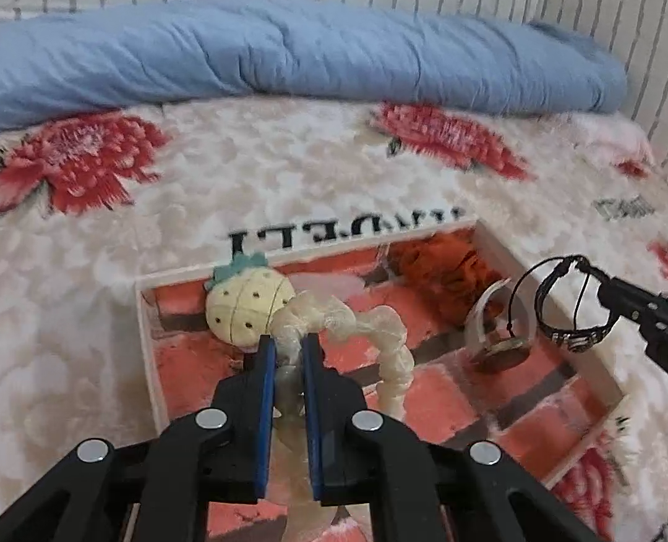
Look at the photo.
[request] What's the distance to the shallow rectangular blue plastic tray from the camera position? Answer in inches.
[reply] I can't tell, because I don't see any shallow rectangular blue plastic tray.
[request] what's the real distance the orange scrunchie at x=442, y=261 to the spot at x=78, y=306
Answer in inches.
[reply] approx 11.4 in
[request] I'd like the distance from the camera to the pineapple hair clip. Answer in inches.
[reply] Maybe 9.3 in.
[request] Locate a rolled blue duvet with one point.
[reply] x=226, y=57
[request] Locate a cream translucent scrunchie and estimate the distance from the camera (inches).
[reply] x=368, y=328, 5.8 in
